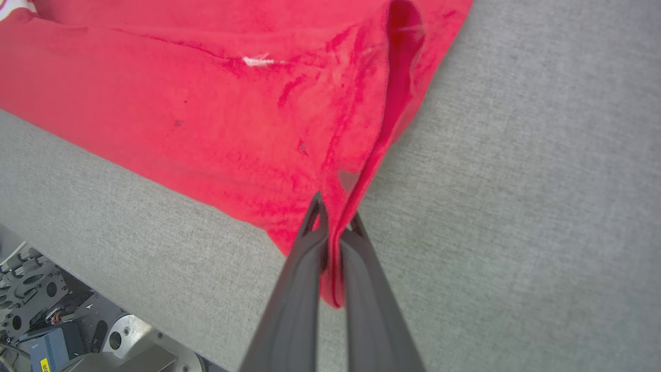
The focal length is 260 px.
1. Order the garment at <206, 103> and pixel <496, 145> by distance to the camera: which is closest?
pixel <496, 145>
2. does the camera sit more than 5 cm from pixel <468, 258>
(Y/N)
Y
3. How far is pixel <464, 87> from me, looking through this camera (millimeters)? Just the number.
132
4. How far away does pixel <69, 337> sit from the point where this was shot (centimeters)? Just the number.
39.6
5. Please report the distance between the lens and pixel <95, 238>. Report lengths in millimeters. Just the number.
173
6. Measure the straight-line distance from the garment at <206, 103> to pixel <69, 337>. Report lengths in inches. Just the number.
21.3
